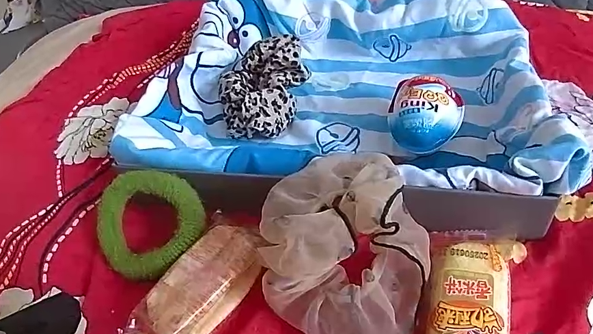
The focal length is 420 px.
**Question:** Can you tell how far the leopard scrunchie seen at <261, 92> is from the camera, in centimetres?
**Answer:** 31.0 centimetres

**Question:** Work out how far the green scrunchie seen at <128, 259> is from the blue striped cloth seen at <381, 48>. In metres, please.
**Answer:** 0.291 metres

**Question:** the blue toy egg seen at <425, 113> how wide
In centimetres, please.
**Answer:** 5.3 centimetres

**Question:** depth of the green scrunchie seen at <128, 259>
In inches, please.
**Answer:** 9.7 inches

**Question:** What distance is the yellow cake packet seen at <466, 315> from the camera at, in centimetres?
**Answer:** 18.9 centimetres

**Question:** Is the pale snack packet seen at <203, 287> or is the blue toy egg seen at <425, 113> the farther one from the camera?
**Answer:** the blue toy egg

